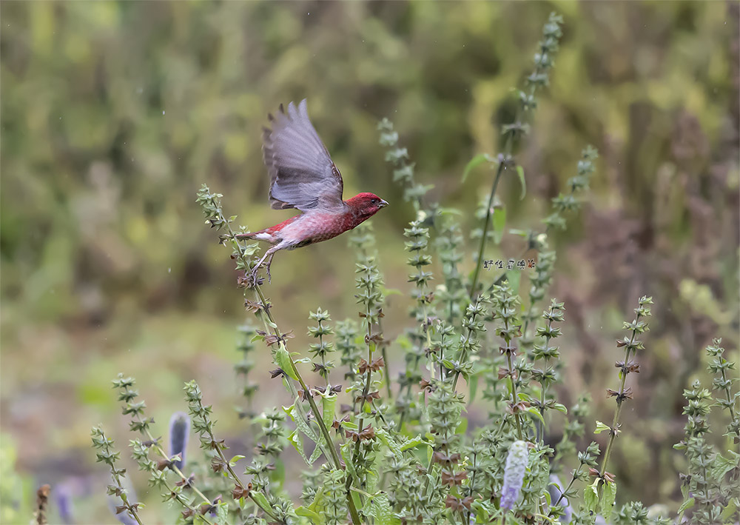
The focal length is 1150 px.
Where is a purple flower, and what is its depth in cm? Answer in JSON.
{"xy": [514, 473], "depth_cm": 81.9}
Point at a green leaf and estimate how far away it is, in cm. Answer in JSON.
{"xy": [302, 428], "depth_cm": 88.1}
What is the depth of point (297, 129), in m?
0.896
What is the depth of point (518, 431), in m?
0.892
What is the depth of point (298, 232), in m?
0.886
